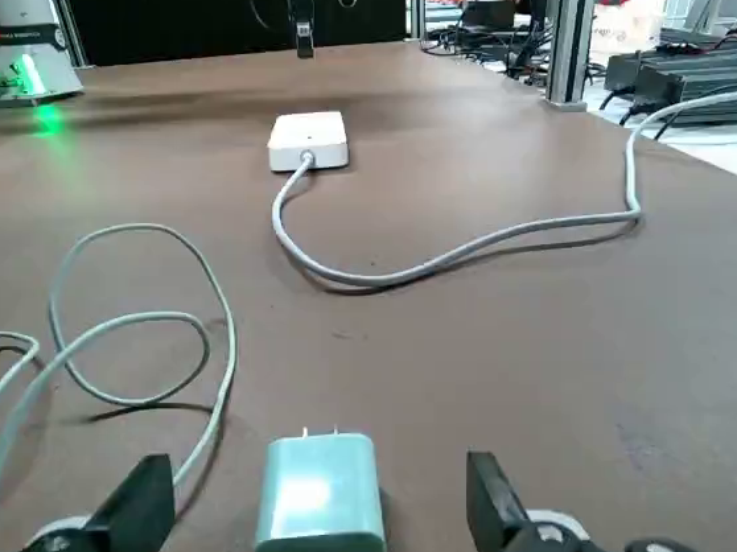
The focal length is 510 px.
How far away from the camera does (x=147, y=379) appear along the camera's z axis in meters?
0.27

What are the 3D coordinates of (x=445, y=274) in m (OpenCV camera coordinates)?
(0.052, -0.001, 0.347)

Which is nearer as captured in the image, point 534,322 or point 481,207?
point 534,322

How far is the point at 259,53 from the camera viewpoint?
5.674 ft

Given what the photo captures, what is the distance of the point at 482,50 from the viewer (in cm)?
135.8

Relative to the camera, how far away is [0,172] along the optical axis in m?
0.63

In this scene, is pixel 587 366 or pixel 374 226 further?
pixel 374 226

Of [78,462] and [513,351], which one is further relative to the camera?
[513,351]

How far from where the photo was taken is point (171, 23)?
1634mm

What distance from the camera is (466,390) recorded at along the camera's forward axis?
0.812 feet

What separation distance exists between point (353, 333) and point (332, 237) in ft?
0.43

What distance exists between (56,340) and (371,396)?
197 millimetres

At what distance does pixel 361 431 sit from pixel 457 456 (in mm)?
43

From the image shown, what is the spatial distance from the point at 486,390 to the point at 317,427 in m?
0.08

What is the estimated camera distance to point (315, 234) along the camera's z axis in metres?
0.41

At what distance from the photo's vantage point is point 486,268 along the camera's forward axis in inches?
13.84

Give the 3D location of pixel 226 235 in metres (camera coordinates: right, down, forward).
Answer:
(-0.118, -0.033, 0.420)

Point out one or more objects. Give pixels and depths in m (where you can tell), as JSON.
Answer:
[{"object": "charger", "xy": [322, 509], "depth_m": 0.165}, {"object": "thin cable", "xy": [233, 344]}]
